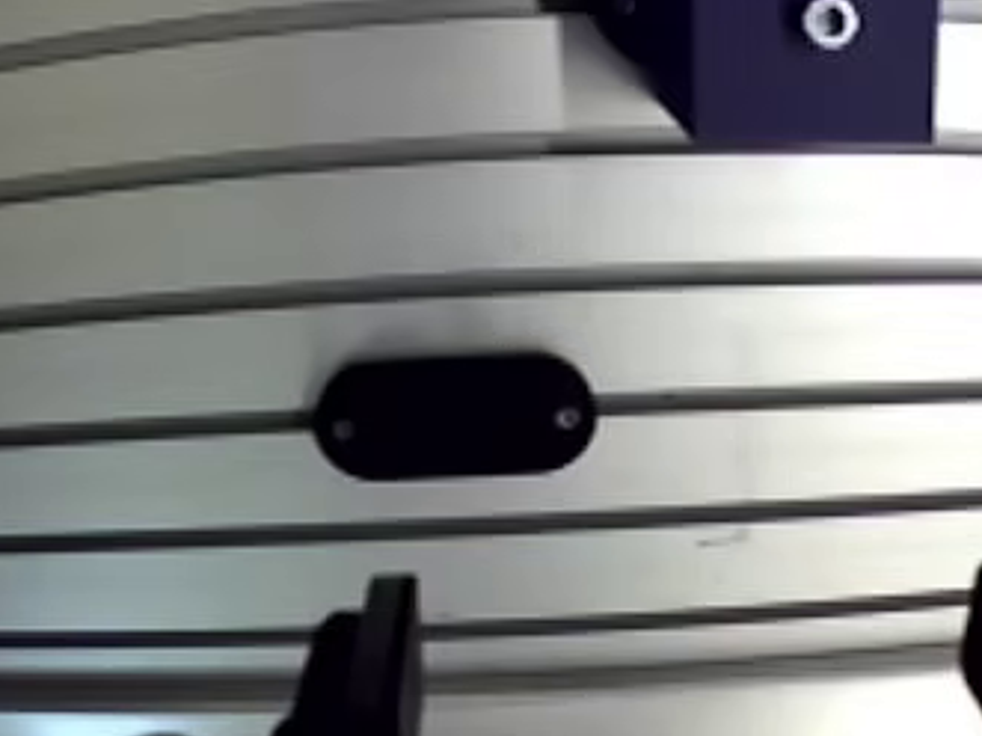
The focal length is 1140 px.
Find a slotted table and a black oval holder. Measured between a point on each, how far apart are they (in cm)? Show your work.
Slotted table: pixel (971, 206), depth ≈ 39.0 cm
Black oval holder: pixel (452, 416), depth ≈ 41.6 cm
Difference in the image plane ≈ 20.8 cm
Depth difference = 41.6 - 39.0 = 2.6 cm
Total distance = √(difference in the image plane² + depth difference²) = √(20.8² + 2.6²) = 21.0 cm
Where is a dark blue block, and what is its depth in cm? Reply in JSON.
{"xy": [731, 63], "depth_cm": 30.2}
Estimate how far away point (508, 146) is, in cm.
38.8
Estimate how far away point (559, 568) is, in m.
0.46
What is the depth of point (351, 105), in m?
0.37
